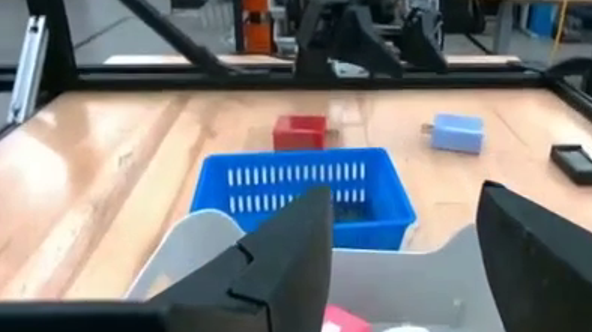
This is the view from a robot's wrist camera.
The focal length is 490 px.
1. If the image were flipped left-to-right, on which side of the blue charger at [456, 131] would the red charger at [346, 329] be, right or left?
right
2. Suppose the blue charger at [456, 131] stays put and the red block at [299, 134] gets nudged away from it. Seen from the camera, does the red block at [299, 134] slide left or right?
left
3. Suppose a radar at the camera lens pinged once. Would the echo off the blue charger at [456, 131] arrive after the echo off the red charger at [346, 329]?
yes
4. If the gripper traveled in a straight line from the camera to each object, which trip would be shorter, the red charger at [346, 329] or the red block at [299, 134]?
the red charger
